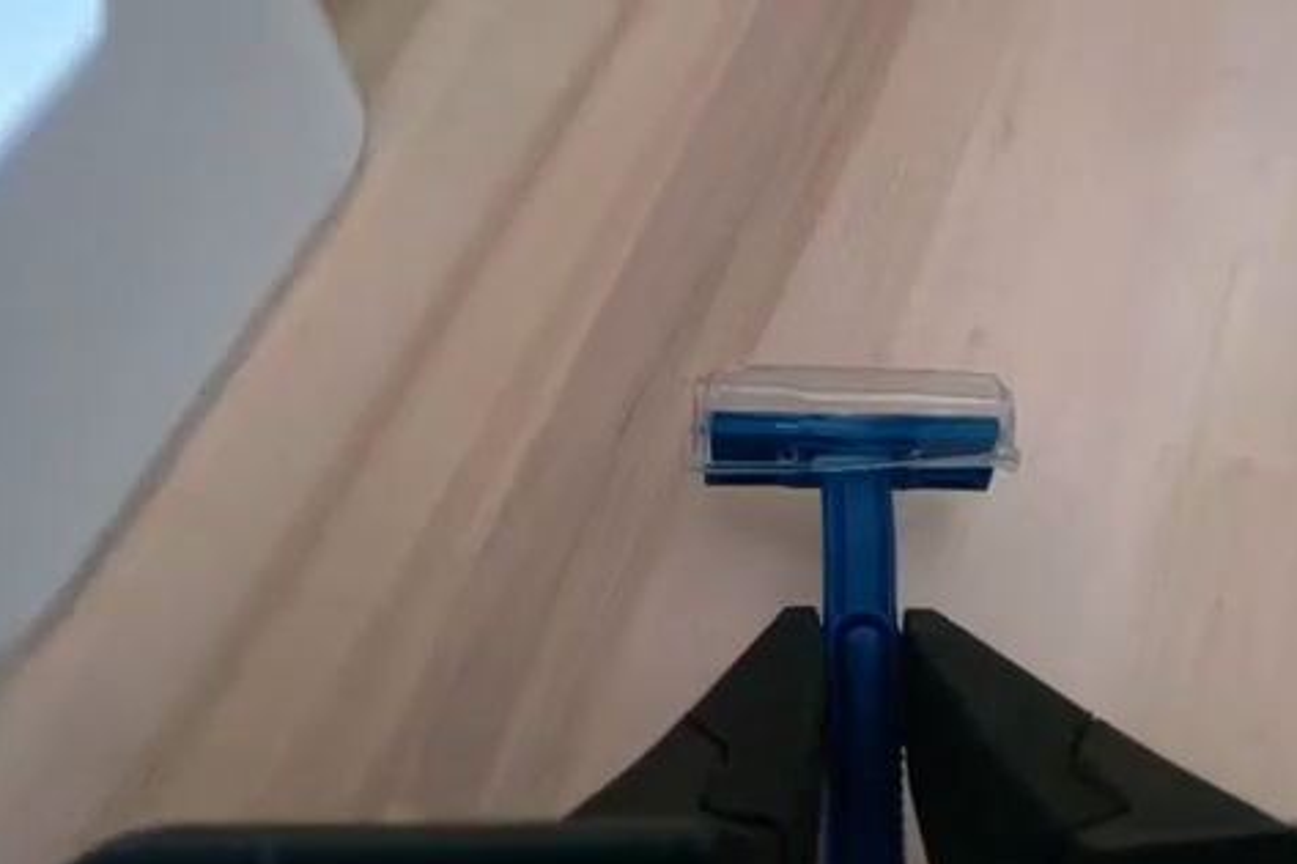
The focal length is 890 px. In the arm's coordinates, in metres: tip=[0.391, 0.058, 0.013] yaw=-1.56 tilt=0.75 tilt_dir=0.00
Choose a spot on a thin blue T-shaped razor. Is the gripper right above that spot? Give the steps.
Thin blue T-shaped razor: at (859, 434)
Going straight down, the gripper lands at: (865, 656)
Error right in the picture ≈ -0.001 m
Error up in the picture ≈ 0.026 m
Picture right, in the arm's axes = (cos(yaw), sin(yaw)) = (cos(-1.56), sin(-1.56)) = (0.011, -1.000)
Picture up, in the arm's axes = (-sin(yaw), cos(yaw)) = (1.000, 0.011)
Move = error right · picture right + error up · picture up = -0.001 · (0.011, -1.000) + 0.026 · (1.000, 0.011) = (0.026, 0.001) m
New position = tip + move = (0.391, 0.058) + (0.026, 0.001) = (0.417, 0.059) m
Length of the move = √(0.026² + 0.001²) = 0.026 m
Lined up (within 0.02 m)? 0.026 ≥ 0.02, so no
